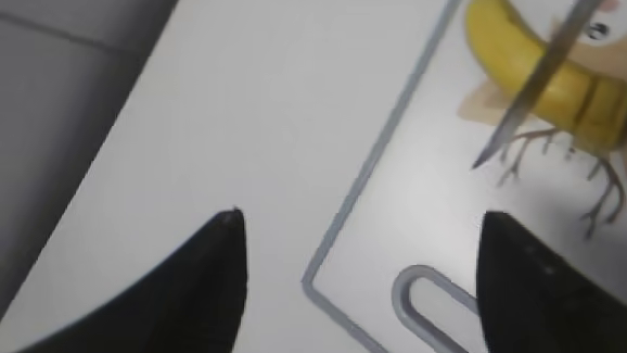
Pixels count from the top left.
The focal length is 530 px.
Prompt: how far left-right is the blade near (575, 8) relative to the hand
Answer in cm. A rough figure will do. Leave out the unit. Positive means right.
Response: 13

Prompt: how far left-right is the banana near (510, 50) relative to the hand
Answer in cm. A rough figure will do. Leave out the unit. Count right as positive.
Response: 8

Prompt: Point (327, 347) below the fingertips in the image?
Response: yes

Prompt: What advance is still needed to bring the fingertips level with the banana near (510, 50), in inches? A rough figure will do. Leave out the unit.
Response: 7

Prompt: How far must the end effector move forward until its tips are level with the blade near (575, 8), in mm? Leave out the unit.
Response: 211

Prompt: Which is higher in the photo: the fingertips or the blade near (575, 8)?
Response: the blade near (575, 8)

